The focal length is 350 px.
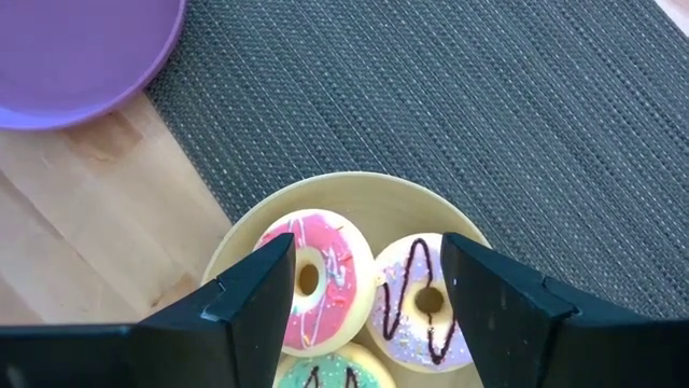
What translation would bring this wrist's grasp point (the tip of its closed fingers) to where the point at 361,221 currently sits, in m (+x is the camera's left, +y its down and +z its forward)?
(-0.001, -0.001, 0.124)

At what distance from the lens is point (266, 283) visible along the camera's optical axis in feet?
0.242

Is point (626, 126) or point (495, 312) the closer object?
point (495, 312)

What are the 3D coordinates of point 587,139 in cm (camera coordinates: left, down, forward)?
(-17.4, -3.9, 24.5)

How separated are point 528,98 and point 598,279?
0.437ft

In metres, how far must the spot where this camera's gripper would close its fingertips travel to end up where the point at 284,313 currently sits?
0.034

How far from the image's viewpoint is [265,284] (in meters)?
0.073

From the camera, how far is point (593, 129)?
0.246 metres

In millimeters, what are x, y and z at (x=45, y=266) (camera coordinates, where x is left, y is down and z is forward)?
(206, 50, 239)

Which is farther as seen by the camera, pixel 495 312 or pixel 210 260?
pixel 210 260

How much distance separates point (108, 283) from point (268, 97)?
169 millimetres

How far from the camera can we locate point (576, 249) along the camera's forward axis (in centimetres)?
23.7

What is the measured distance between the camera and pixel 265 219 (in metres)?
0.225

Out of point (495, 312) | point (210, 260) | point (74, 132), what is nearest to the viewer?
point (495, 312)

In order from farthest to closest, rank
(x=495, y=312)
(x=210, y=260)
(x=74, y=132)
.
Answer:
1. (x=74, y=132)
2. (x=210, y=260)
3. (x=495, y=312)

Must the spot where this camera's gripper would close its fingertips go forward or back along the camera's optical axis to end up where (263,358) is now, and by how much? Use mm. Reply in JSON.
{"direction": "back", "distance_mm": 35}

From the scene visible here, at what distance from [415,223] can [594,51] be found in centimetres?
18.5

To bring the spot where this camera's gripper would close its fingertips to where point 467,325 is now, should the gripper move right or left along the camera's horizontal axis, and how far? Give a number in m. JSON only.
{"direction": "right", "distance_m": 0.022}

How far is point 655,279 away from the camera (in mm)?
236

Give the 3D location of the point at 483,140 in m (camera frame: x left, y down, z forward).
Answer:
(-0.100, -0.038, 0.247)

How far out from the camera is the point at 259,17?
260 mm

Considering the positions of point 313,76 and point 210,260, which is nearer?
point 210,260

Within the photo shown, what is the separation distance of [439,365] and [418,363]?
12 mm

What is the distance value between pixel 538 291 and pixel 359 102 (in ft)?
0.665

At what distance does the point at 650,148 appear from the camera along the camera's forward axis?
0.800 ft

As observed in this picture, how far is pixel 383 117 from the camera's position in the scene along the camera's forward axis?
24.9cm

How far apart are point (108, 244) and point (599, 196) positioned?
0.343m
